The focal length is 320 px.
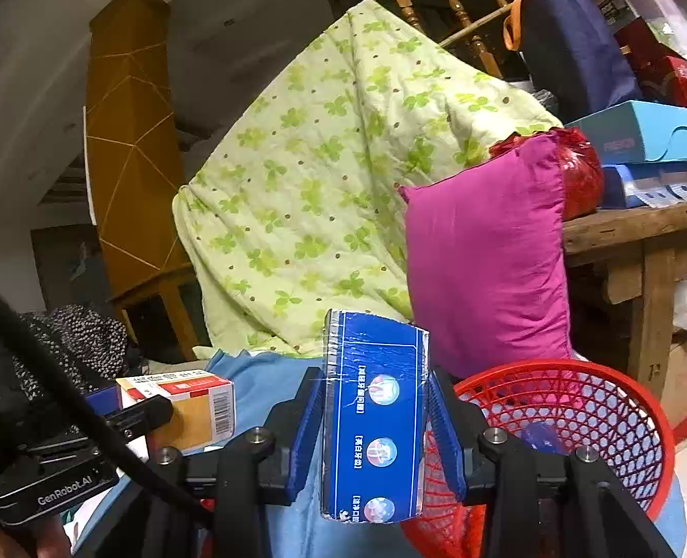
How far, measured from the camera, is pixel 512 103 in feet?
1.85

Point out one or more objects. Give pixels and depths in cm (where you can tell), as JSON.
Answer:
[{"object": "blue box", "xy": [375, 417], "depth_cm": 10.6}, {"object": "wooden shelf", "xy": [666, 216]}, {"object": "red mesh basket", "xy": [599, 417]}]

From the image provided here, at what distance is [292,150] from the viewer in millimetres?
1187

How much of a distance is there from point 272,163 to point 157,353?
960 mm

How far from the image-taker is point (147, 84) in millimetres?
1161

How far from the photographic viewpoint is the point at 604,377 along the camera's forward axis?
0.21 m

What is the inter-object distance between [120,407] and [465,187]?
47.3cm

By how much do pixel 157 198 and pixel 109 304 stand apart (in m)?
0.53

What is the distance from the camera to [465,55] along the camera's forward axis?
1111 mm

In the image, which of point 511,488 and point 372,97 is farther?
point 372,97

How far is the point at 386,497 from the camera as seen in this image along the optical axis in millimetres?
94

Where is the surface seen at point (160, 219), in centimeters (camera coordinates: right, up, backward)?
(-80.4, 26.4, -120.8)

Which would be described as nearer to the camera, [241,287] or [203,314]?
[241,287]

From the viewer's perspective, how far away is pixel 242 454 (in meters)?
0.07

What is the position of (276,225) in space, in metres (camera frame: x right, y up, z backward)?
(-0.265, 0.211, -1.217)

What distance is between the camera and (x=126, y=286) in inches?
46.54

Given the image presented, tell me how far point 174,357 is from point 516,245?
4.382 ft

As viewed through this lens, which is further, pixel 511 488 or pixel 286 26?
pixel 286 26
